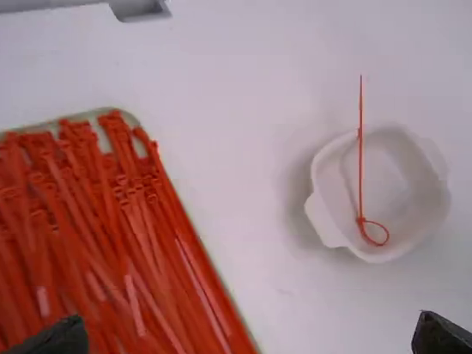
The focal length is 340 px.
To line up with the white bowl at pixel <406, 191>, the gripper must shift right.
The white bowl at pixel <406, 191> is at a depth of 45 cm.
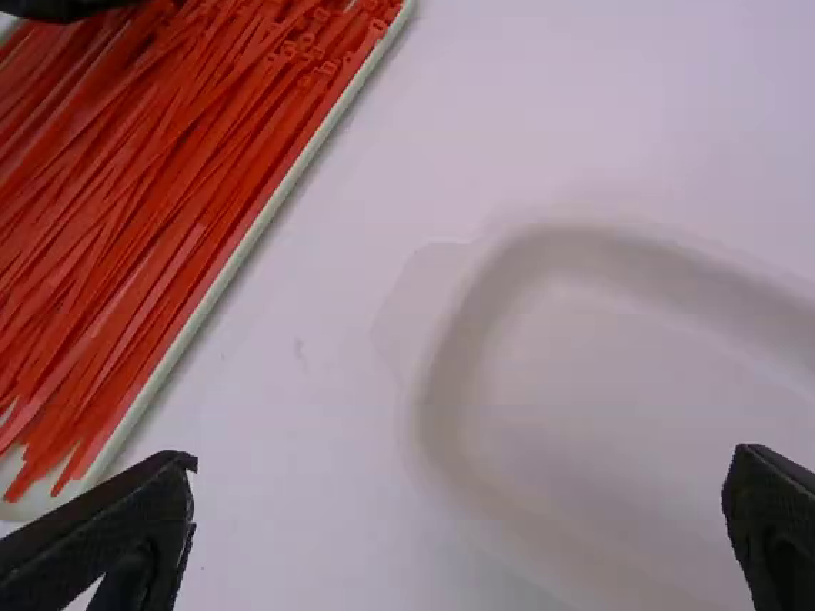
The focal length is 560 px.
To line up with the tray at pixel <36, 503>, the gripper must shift left.
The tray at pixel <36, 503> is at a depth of 26 cm.
